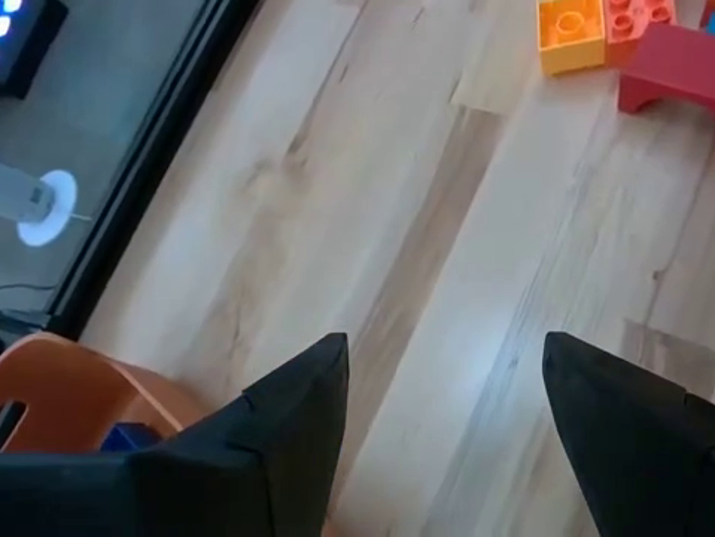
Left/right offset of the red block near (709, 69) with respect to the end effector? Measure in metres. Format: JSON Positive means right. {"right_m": 0.121}
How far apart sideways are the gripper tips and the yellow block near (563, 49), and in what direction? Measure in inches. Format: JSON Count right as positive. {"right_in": 2.8}
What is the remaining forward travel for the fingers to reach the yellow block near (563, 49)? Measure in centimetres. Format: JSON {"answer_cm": 16.7}
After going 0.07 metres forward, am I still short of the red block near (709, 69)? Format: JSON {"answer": true}
